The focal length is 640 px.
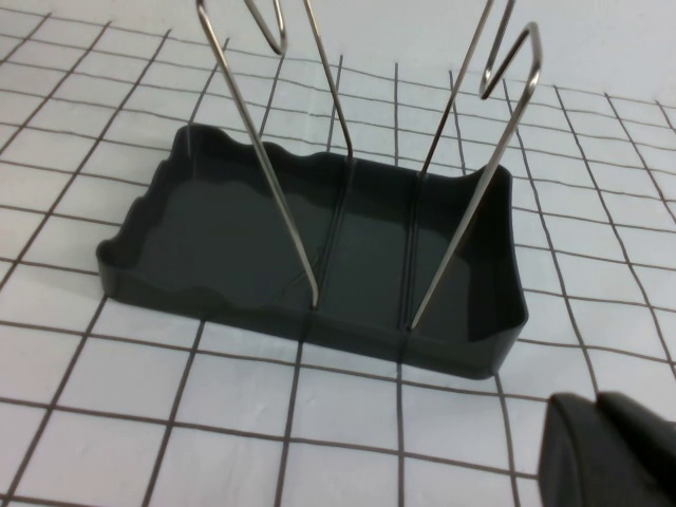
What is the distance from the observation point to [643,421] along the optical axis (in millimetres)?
102

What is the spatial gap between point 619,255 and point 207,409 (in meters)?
0.278

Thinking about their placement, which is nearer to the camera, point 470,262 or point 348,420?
point 348,420

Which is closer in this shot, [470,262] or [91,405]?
[91,405]

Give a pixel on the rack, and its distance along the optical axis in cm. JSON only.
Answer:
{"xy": [244, 233], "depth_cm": 36.7}

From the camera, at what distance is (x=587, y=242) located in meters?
0.414

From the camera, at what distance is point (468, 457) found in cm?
28.5

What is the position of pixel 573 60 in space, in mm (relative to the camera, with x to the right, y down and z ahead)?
(206, -180, 563)

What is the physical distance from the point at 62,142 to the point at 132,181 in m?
0.058

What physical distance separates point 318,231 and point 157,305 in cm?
10.9

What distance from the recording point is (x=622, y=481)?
0.085m

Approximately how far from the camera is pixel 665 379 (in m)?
0.339

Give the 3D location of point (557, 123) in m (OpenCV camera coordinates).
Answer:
(0.180, -0.118, 0.525)

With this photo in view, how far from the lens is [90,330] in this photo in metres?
0.302

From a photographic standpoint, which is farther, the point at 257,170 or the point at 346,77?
the point at 346,77

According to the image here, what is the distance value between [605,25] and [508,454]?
1.328ft

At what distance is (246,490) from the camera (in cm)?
25.9

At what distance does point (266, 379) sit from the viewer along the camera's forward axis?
0.978 ft
